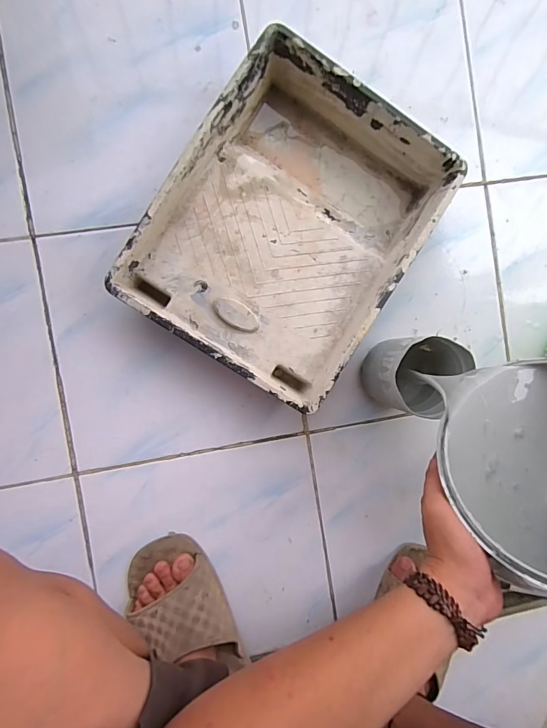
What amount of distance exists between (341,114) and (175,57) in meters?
0.23

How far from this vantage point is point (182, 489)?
0.50m

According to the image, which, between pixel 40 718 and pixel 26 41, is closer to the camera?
pixel 40 718

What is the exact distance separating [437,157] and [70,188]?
0.45 meters

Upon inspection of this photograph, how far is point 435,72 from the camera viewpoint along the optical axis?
21.33 inches

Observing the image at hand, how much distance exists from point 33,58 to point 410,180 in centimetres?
50.9

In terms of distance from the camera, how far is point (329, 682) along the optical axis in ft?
0.82

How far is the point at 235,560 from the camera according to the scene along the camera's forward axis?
516 millimetres

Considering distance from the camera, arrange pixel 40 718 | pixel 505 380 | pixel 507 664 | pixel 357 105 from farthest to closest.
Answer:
1. pixel 507 664
2. pixel 357 105
3. pixel 505 380
4. pixel 40 718

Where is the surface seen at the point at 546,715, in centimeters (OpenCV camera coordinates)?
(37.2, 48.0, 53.2)

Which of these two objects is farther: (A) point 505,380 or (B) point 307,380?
(B) point 307,380

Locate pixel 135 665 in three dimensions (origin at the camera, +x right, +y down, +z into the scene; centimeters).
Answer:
(-9.0, 19.7, 25.4)

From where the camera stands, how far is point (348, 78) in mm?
451

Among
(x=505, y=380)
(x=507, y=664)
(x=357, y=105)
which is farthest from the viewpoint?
(x=507, y=664)

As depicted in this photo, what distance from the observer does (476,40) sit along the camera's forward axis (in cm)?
55.3

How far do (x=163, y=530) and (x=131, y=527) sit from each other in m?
0.04

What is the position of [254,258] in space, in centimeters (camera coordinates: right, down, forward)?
(-2.3, -12.9, 47.7)

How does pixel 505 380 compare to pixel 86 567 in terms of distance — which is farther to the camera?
pixel 86 567

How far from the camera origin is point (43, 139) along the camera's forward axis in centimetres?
49.2

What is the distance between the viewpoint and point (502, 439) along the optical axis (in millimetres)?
349

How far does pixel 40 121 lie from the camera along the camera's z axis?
0.49m

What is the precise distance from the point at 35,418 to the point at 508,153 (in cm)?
73.0

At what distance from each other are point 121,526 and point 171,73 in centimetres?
59.2
